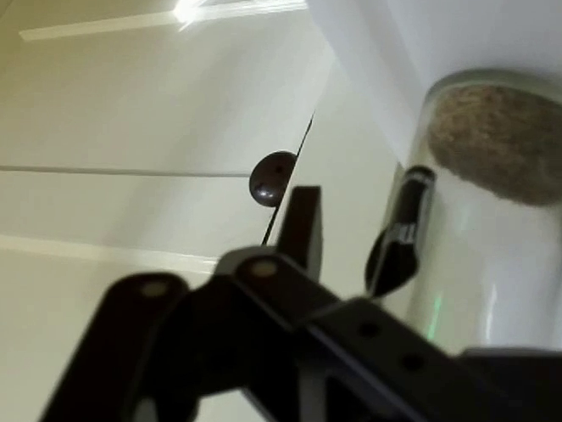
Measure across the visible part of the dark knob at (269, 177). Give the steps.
True size ≈ 5.4 cm
Opposite edges: (261, 204), (279, 151)
Size in the image = √((279 - 261)² + (204 - 151)²) = 56 px
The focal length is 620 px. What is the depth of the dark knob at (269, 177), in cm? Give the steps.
Distance from the camera = focal length · true size / size in the image = 620 · 5.4 / 56 = 59.8 cm
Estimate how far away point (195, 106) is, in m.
0.819
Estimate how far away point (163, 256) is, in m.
0.683
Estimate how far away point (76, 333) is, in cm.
67.7
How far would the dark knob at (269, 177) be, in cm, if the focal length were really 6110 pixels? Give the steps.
Distance from the camera = focal length · true size / size in the image = 6110 · 5.4 / 56 = 589.2 cm
